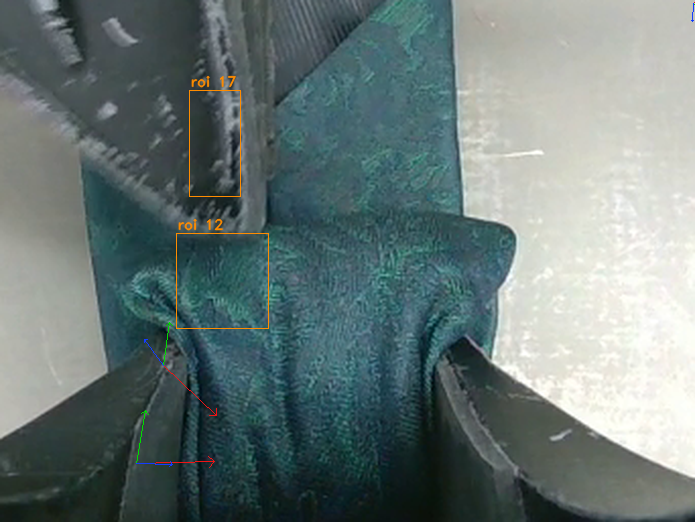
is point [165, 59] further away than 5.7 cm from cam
Yes.
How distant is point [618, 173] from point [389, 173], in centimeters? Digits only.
4.6
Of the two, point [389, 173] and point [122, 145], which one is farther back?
point [389, 173]
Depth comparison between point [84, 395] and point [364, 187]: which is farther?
point [364, 187]
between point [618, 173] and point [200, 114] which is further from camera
point [618, 173]
